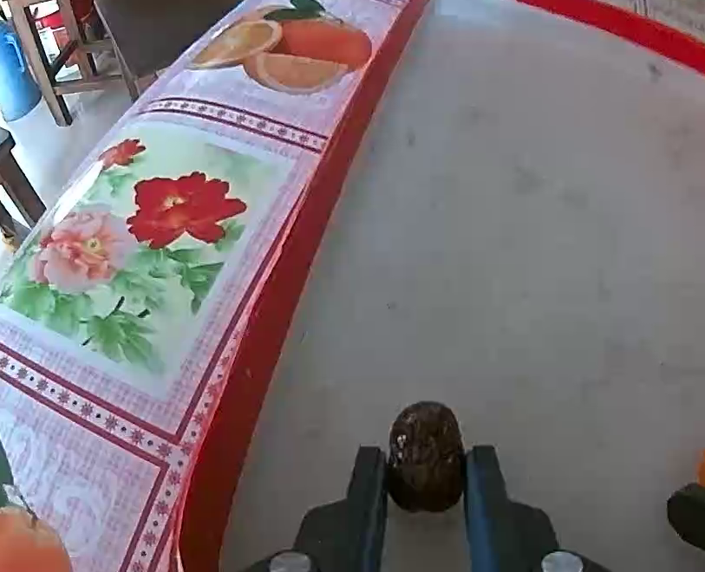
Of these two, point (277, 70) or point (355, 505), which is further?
point (277, 70)

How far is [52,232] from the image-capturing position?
0.175m

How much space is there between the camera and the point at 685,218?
187 mm

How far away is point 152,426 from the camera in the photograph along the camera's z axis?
14.2 centimetres

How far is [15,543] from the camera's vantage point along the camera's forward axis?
121mm

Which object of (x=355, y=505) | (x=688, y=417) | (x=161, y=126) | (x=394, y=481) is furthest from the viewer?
(x=161, y=126)

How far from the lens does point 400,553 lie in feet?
0.407

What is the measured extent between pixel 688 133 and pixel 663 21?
138mm

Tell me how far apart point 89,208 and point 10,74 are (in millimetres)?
1586

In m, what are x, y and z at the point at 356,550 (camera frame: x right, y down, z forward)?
(0.000, 0.045, 0.083)

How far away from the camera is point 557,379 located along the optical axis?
0.492 feet

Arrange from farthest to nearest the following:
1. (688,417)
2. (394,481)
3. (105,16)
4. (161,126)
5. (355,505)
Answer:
(105,16), (161,126), (688,417), (394,481), (355,505)

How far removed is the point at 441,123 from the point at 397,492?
0.492 ft

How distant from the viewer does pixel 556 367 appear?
152 mm

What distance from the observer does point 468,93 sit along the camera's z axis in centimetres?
22.1

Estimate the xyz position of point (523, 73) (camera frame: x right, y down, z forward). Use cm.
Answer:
(7.9, -10.4, 23.2)

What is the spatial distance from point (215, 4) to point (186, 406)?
0.884 metres

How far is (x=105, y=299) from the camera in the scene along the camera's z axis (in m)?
0.162

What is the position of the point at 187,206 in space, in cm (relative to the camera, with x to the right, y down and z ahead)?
(-5.9, -2.8, 18.3)

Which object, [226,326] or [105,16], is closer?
[226,326]

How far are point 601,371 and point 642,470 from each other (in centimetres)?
3.4

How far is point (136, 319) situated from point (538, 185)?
0.150 metres

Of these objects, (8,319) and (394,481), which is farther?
(8,319)
